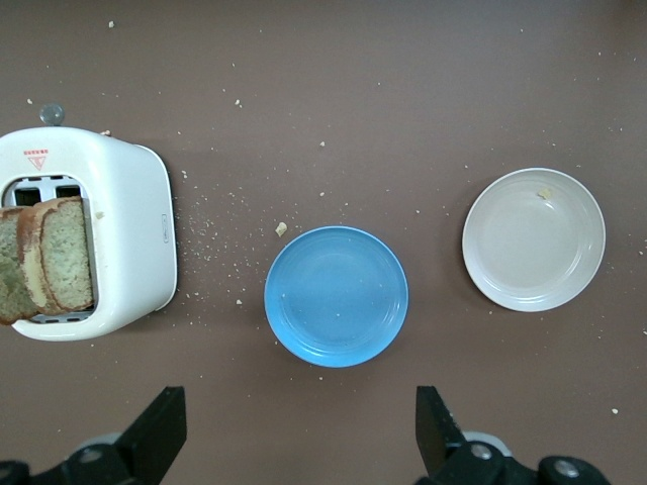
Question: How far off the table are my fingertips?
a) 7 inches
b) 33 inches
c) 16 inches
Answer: c

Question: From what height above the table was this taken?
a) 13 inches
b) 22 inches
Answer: b

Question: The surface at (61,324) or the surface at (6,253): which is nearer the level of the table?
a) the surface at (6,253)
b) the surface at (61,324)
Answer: b

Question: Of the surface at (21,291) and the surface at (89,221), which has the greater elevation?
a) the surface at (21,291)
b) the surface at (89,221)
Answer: a

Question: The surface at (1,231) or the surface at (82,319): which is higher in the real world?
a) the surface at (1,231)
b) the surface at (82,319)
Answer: a

